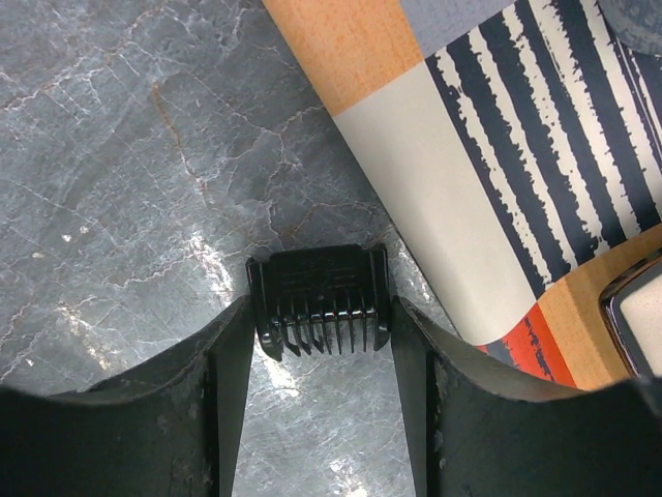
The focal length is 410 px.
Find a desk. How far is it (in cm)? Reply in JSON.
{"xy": [124, 155], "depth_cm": 13.7}
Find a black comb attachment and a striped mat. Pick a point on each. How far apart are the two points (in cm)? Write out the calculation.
Black comb attachment: at (321, 295), depth ≈ 13.9 cm
Striped mat: at (538, 155), depth ≈ 13.7 cm
Gap across the image ≈ 8.8 cm
Depth gap = 13.9 - 13.7 = 0.2 cm
Straight-line distance = √(gap across the image² + depth gap²) = √(8.8² + 0.2²) = 8.8 cm
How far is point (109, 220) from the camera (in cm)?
14.3
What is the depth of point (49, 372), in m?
0.16
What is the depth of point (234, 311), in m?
0.13
